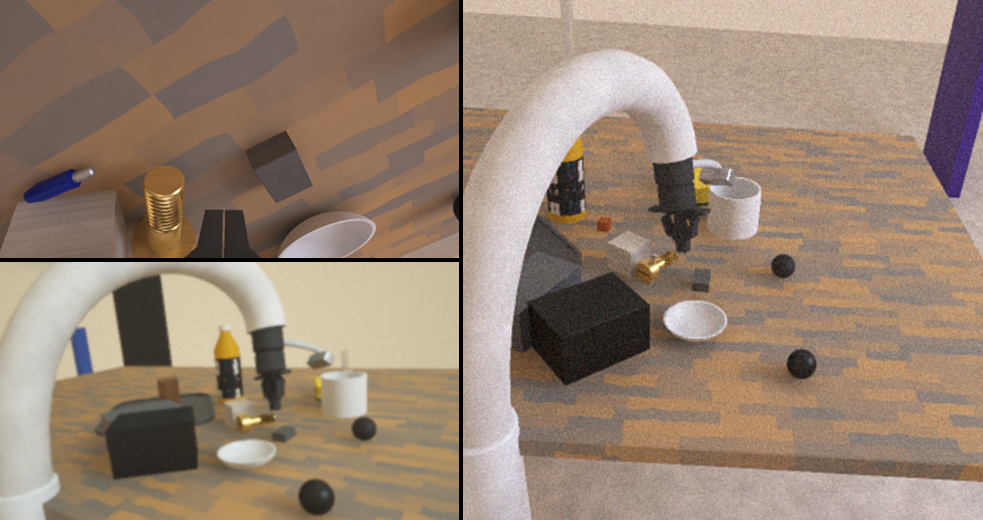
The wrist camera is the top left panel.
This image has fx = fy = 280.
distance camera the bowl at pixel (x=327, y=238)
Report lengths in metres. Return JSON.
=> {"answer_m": 0.272}
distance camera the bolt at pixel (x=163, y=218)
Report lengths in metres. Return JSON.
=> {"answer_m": 0.141}
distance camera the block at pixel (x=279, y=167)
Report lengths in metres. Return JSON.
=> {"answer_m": 0.155}
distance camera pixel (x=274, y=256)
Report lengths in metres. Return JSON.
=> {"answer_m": 0.285}
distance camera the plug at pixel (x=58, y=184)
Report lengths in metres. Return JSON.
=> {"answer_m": 0.135}
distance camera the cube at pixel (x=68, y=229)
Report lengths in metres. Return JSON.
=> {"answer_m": 0.139}
